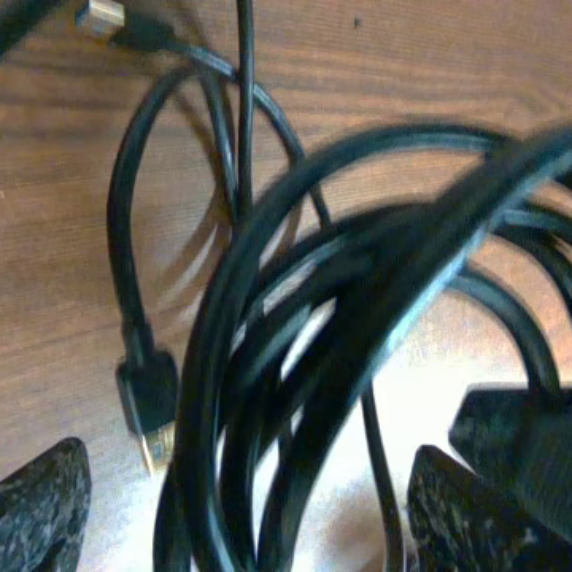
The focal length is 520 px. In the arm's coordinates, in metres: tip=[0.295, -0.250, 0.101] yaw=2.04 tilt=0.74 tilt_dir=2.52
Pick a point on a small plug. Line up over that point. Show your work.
Small plug: pixel (126, 29)
Going straight down, the gripper lands at: (239, 459)
Offset right in the image ≈ 0.027 m (as if seen from straight overhead; perspective puts the point's pixel left of the landing spot)
Offset up in the image ≈ 0.110 m
Image right, in the arm's axes = (cos(yaw), sin(yaw)) = (cos(2.04), sin(2.04)) = (-0.452, 0.892)
Image up, in the arm's axes = (-sin(yaw), cos(yaw)) = (-0.892, -0.452)
Move = offset right * image right + offset up * image up = 0.027 * (-0.452, 0.892) + 0.110 * (-0.892, -0.452) = (-0.110, -0.026) m
New position = tip + move = (0.295, -0.250) + (-0.110, -0.026) = (0.185, -0.276) m
Length of the move = sqrt((-0.110)^2 + (-0.026)^2) = 0.113 m
Already lined up (within 0.02 m)? 0.113 >= 0.02, so no
